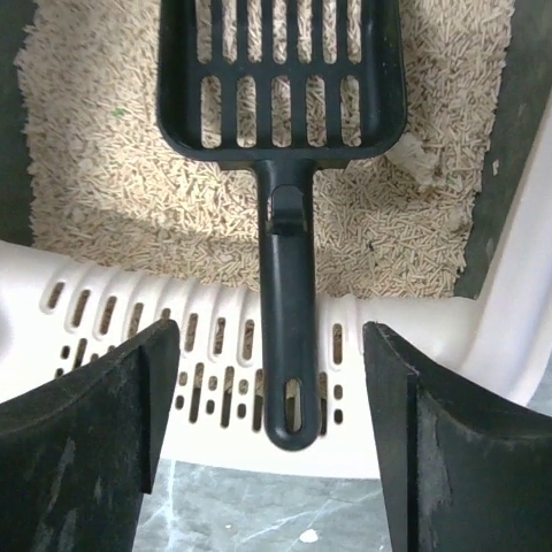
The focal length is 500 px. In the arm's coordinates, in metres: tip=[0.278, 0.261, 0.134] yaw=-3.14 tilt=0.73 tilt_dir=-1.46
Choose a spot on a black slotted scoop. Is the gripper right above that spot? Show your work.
Black slotted scoop: at (286, 163)
Spot straight below the gripper: (287, 306)
Gap right in the image ≈ -0.002 m
Gap up in the image ≈ 0.055 m
Image right, in the arm's axes = (cos(yaw), sin(yaw)) = (cos(-3.14), sin(-3.14)) = (-1.000, -0.002)
Image up, in the arm's axes = (-sin(yaw), cos(yaw)) = (0.002, -1.000)
Move = gap right · image right + gap up · image up = -0.002 · (-1.000, -0.002) + 0.055 · (0.002, -1.000) = (0.002, -0.055) m
Target = tip + move = (0.278, 0.261) + (0.002, -0.055) = (0.280, 0.206) m
Length of the move = √(0.002² + (-0.055)²) = 0.055 m
Lined up (within 0.02 m)? 0.055 ≥ 0.02, so no
